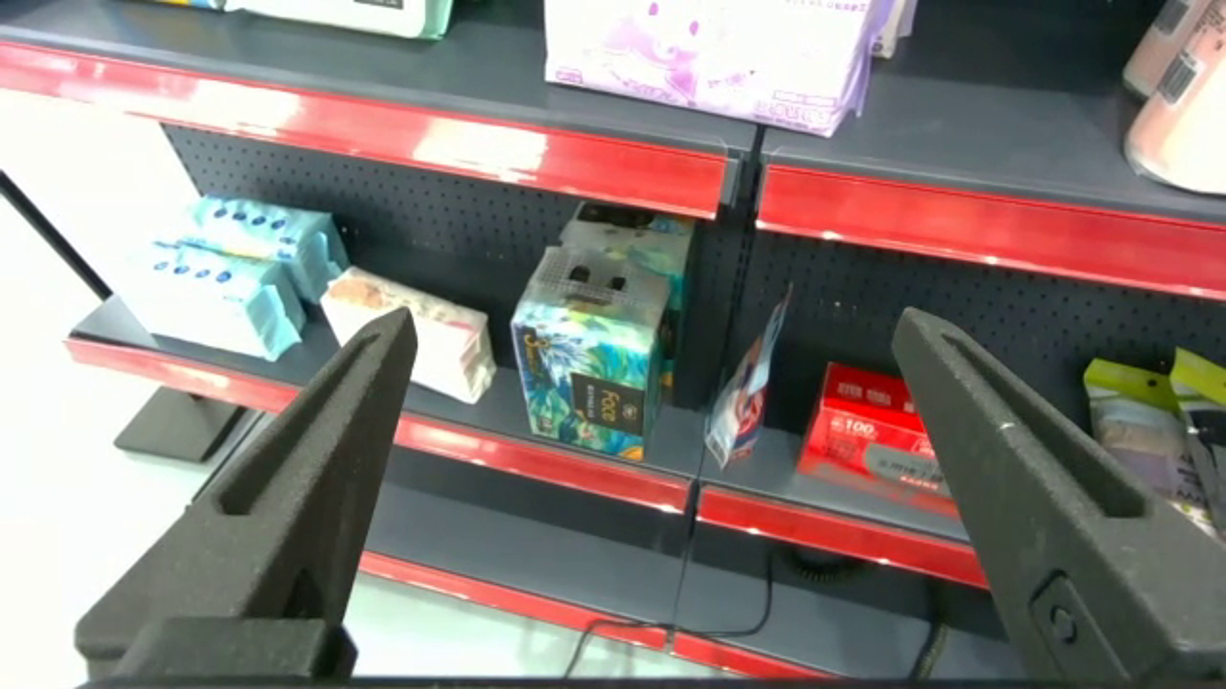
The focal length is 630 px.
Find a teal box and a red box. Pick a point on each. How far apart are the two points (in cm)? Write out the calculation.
Teal box: at (589, 312), depth ≈ 56.8 cm
Red box: at (866, 439), depth ≈ 60.6 cm
Gap across the image ≈ 29.4 cm
Depth gap = 60.6 - 56.8 = 3.8 cm
Distance = sqrt(gap across the image^2 + depth gap^2) = sqrt(29.4^2 + 3.8^2) = 29.6 cm
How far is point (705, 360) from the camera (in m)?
0.773
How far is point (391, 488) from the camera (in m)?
1.106
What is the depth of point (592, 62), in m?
0.411
